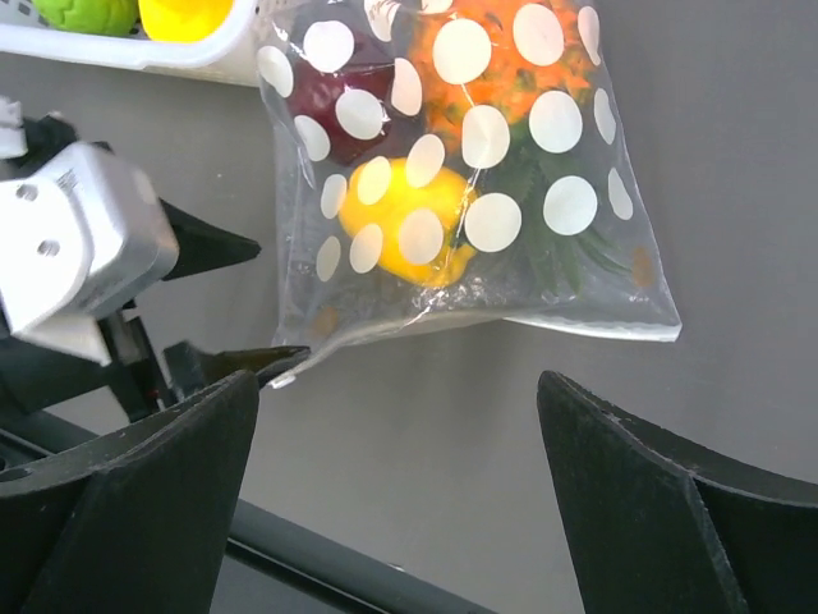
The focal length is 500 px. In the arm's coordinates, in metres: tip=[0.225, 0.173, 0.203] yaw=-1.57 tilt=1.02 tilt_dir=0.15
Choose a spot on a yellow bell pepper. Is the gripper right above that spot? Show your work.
Yellow bell pepper: pixel (447, 197)
Where the gripper would land: (465, 378)
Error right in the picture ≈ 0.000 m
Error up in the picture ≈ 0.094 m
Picture right, in the arm's axes = (cos(yaw), sin(yaw)) = (cos(-1.57), sin(-1.57)) = (0.001, -1.000)
Picture up, in the arm's axes = (-sin(yaw), cos(yaw)) = (1.000, 0.001)
Move = error right × picture right + error up × picture up = 0.000 × (0.001, -1.000) + 0.094 × (1.000, 0.001) = (0.094, 0.000) m
New position = tip + move = (0.225, 0.173) + (0.094, 0.000) = (0.319, 0.173) m
Length of the move = √(0.094² + 0.000²) = 0.094 m
Lined up (within 0.02 m)? 0.094 ≥ 0.02, so no
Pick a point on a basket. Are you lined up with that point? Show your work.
Basket: pixel (223, 56)
Where the gripper would land: (465, 378)
Error right in the picture ≈ -0.125 m
Error up in the picture ≈ 0.179 m
Picture right, in the arm's axes = (cos(yaw), sin(yaw)) = (cos(-1.57), sin(-1.57)) = (0.001, -1.000)
Picture up, in the arm's axes = (-sin(yaw), cos(yaw)) = (1.000, 0.001)
Move = error right × picture right + error up × picture up = -0.125 × (0.001, -1.000) + 0.179 × (1.000, 0.001) = (0.179, 0.125) m
New position = tip + move = (0.225, 0.173) + (0.179, 0.125) = (0.404, 0.298) m
Length of the move = √(0.179² + 0.125²) = 0.218 m
Lined up (within 0.02 m)? 0.218 ≥ 0.02, so no
